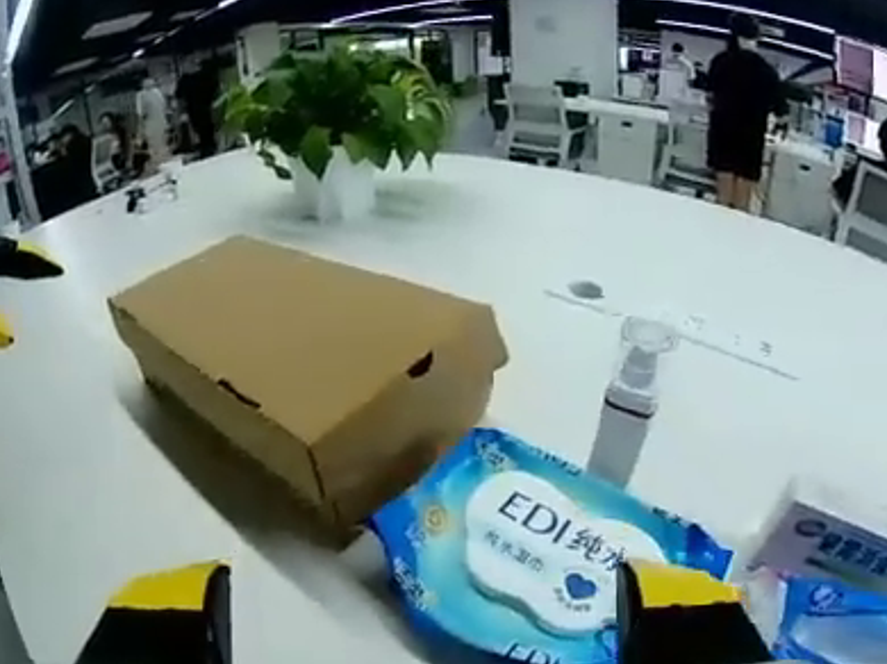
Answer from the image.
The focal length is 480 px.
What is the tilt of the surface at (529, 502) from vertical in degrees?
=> 88 degrees
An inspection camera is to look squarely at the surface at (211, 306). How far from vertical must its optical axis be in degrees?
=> 1 degree
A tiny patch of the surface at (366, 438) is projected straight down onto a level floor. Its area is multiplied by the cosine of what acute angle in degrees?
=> 87 degrees
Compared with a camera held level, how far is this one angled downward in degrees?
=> 32 degrees
